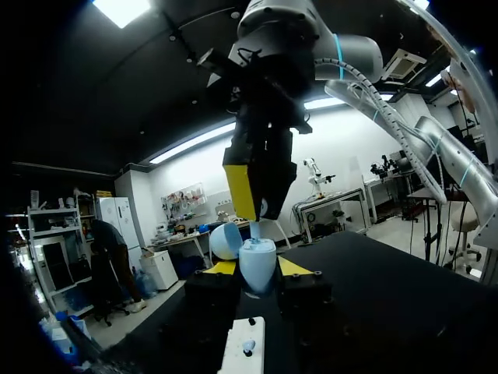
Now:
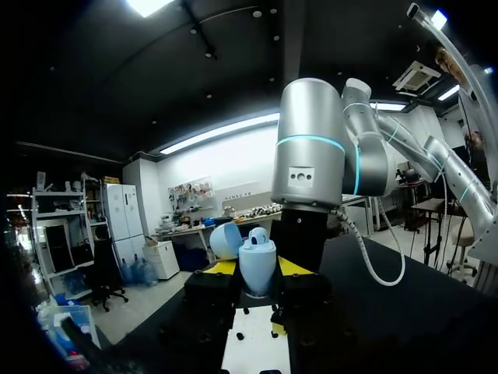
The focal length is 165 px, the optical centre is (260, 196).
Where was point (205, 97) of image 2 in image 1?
[190, 103]
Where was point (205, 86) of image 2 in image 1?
[190, 92]
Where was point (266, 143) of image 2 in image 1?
hidden
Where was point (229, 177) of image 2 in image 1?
[220, 181]
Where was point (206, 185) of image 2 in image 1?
[198, 191]
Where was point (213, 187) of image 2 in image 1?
[205, 193]
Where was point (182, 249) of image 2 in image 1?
[179, 258]
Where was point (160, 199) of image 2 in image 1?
[154, 210]
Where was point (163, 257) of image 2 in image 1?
[160, 267]
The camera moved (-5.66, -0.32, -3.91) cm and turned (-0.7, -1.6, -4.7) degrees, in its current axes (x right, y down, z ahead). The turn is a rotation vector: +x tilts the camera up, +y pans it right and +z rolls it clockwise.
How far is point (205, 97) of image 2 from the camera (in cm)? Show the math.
Match in image 1: (190, 103)
Lens distortion: too large to triangulate
Estimated depth: about 282.1 cm
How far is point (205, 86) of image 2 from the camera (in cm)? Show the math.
Match in image 1: (190, 92)
Lens distortion: too large to triangulate
Estimated depth: about 252.6 cm
